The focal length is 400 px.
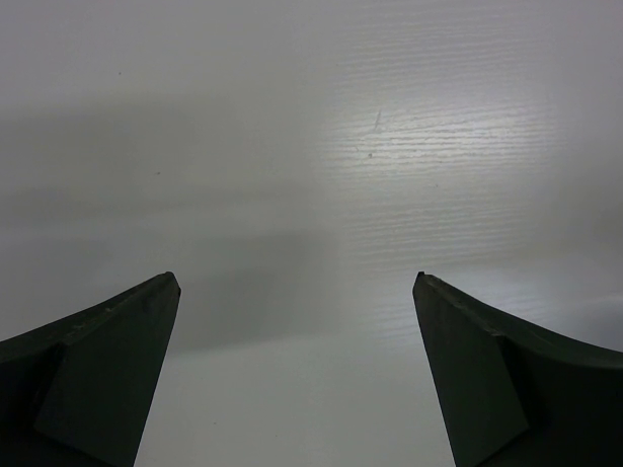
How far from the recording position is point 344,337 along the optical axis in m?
0.249

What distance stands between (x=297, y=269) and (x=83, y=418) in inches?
6.10

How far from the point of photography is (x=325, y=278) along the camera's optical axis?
240 mm

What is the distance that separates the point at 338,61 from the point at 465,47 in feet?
0.238

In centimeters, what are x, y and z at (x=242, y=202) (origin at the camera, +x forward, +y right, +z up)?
(22.6, -3.9, 1.8)

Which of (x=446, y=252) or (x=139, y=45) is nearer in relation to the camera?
(x=139, y=45)

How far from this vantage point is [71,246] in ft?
0.727

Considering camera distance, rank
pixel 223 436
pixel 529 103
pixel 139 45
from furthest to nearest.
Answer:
pixel 223 436 > pixel 529 103 > pixel 139 45

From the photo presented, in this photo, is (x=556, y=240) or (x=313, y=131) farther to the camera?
(x=556, y=240)

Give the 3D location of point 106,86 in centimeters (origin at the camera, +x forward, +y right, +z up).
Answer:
(20.8, -10.8, 7.7)

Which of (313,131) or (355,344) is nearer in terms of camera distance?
(313,131)

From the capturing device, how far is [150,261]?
0.228m

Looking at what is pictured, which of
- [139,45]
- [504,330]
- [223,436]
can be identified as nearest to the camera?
[504,330]

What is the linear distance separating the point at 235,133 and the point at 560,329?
9.60 inches

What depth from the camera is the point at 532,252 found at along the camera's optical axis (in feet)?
0.818

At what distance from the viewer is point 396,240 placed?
0.785 ft

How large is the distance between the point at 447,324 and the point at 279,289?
0.136 m

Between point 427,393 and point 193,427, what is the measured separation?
0.154m

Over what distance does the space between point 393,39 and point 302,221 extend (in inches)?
4.44

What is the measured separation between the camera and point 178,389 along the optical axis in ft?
0.802

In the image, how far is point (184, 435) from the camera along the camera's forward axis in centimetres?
25.1

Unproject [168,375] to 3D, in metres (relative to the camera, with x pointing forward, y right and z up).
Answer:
(0.242, -0.088, -0.087)

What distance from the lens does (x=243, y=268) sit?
0.234 metres
